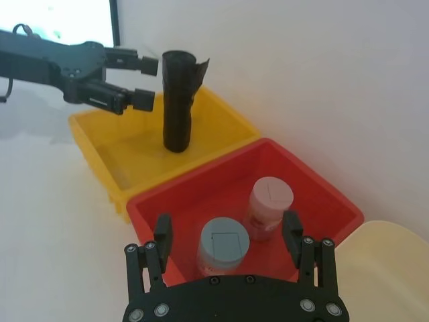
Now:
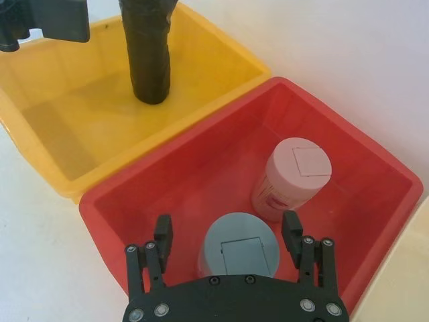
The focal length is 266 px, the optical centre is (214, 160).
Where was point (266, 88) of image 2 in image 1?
[256, 145]
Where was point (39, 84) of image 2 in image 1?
[102, 133]
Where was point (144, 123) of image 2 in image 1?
[169, 165]
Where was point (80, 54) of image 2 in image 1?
[131, 115]
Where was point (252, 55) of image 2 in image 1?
[248, 122]
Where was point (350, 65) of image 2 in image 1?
[317, 132]
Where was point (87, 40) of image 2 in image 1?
[151, 110]
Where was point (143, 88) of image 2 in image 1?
[170, 141]
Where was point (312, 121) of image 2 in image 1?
[288, 169]
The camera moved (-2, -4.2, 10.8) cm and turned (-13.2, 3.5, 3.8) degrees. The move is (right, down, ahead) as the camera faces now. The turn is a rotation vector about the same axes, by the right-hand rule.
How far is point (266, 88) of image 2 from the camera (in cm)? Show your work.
Same point in image 1: (256, 145)
Lens distortion: small
Corrected for the turn = (256, 145) rotated by (13.2, -3.5, -3.8) degrees = (238, 80)
Shift in x = 238 − 266 = -28 px
Pixels from centre = 238 − 214 = 24 px
Depth = (focal length × move right − pixels from centre × move ahead) ÷ shift = (266 × (-2) − 24 × 10.8) ÷ (-28) = (-532 − 259.2) ÷ (-28) = -791.2 ÷ (-28) = 28.3 cm
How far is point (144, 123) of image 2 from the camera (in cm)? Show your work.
Same point in image 1: (169, 165)
Lens distortion: small
Corrected for the turn = (169, 165) rotated by (13.2, -3.5, -3.8) degrees = (149, 106)
Shift in y = 106 − 123 = -17 px
Pixels from centre = 106 − 160 = -54 px
Depth = (focal length × move down − pixels from centre × move ahead) ÷ shift = (266 × (-4.2) − (-54) × 10.8) ÷ (-17) = (-1117.2 − (-583.2)) ÷ (-17) = -534 ÷ (-17) = 31.4 cm
